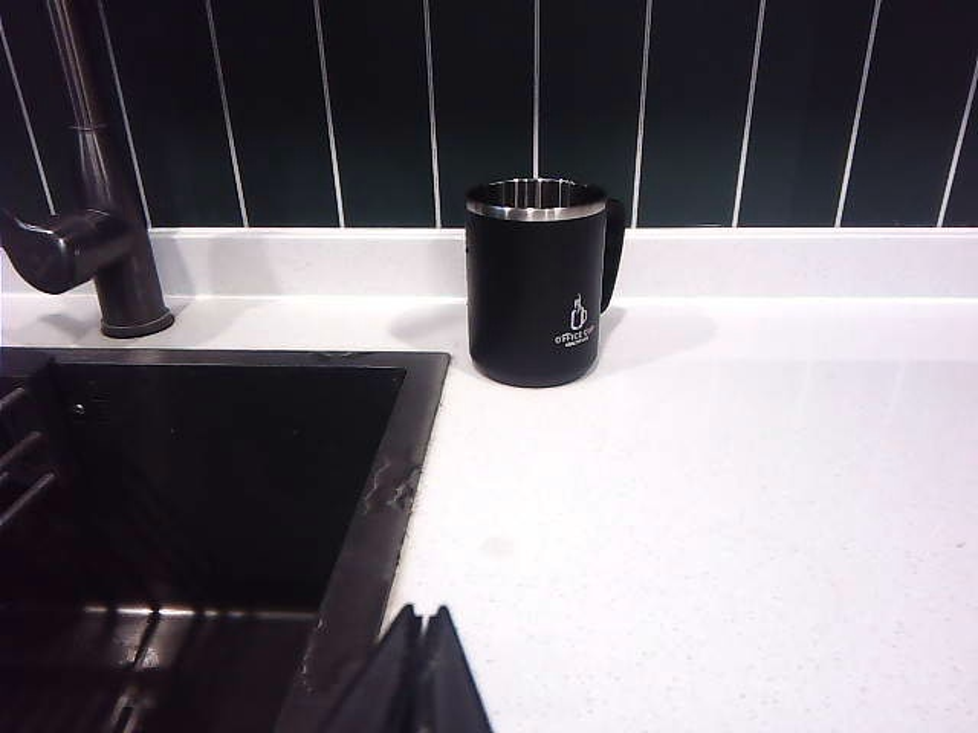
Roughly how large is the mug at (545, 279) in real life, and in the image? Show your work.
Actual span: about 13.2 cm
Endpoints: (545, 179), (545, 385)
Apparent span = 385 - 179 = 206 px
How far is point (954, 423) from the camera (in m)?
0.38
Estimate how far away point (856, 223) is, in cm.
53.6
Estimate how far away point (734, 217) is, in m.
0.54
